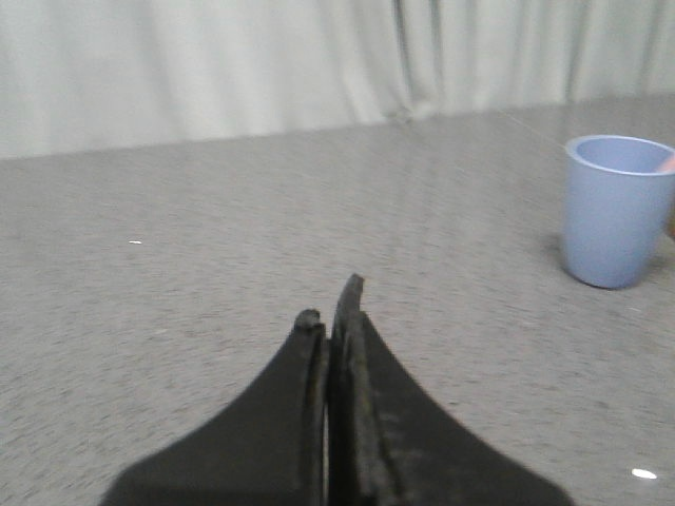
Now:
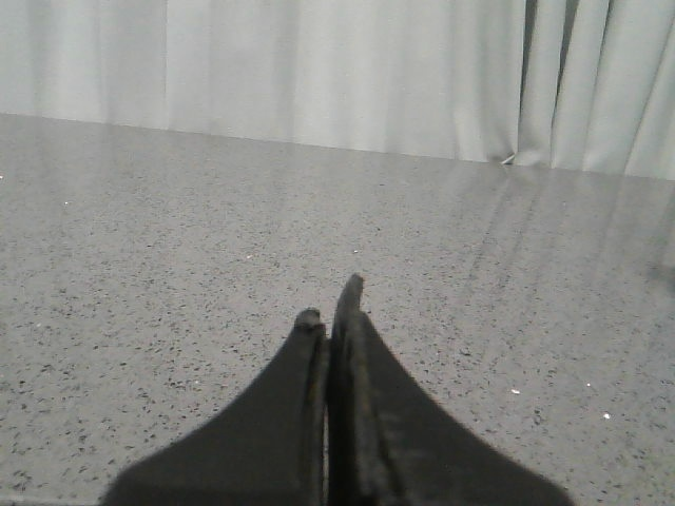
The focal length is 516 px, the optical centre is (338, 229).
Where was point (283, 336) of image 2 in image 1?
hidden
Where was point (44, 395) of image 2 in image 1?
out of view
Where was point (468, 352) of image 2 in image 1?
hidden
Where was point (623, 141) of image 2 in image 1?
[507, 74]
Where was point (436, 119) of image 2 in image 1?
[325, 89]
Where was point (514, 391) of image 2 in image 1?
hidden
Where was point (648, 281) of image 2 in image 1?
[531, 252]
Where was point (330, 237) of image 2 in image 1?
[235, 274]
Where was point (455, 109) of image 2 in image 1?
[342, 75]
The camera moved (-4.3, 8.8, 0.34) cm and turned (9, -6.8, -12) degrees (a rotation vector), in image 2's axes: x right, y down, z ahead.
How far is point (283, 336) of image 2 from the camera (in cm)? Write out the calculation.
Same point in image 1: hidden, so can't triangulate
Depth ~ 29.3 cm
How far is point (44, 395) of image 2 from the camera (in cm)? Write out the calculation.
Same point in image 1: out of view, so can't triangulate
Depth ~ 23.1 cm
